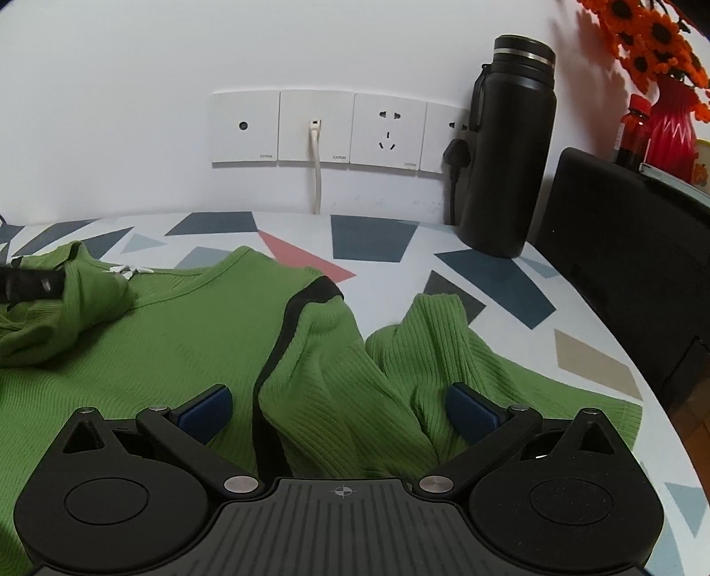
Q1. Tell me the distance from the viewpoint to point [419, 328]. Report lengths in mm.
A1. 167 millimeters

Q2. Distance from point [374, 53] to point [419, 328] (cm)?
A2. 33.1 centimeters

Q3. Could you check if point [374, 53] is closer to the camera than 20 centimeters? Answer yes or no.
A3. no

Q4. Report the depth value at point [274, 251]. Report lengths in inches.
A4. 12.0 inches

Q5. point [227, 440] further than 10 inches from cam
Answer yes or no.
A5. no

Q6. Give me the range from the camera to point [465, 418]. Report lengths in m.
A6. 0.116 meters

